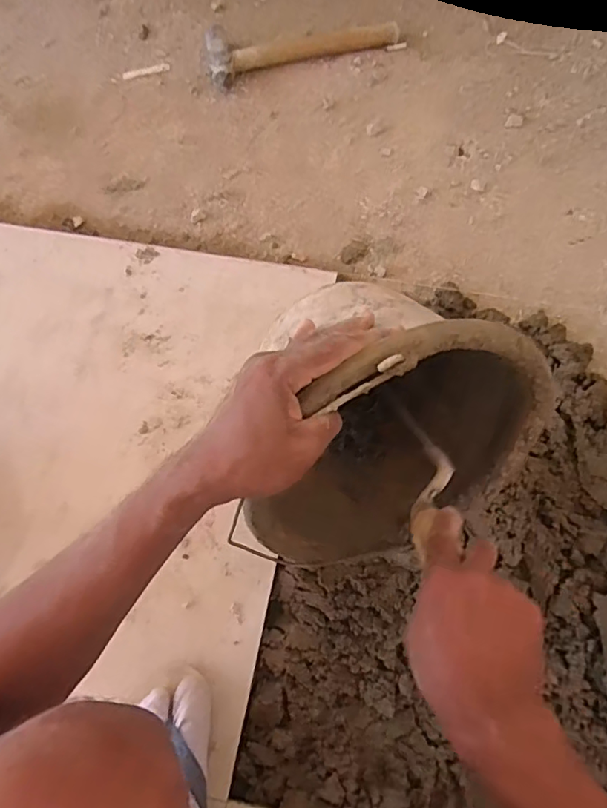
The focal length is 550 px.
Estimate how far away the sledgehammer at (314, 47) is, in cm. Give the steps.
Opposite edges: (205, 45), (399, 41)
Actual size across the line of sight ≈ 30.9 cm
Size in pixels = √((399 − 205)² + (45 − 41)²) = 194 px
Depth = focal length × actual size / size in pixels = 550 × 30.9 / 194 = 87.6 cm
